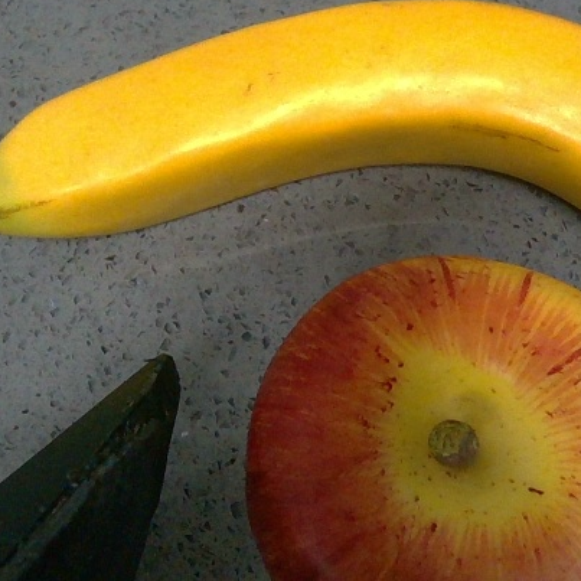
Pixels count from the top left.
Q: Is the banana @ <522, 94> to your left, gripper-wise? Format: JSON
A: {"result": false}
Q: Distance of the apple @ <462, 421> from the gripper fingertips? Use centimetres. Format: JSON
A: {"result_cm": 2.5}
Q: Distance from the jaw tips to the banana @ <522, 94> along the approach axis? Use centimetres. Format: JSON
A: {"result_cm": 5.0}
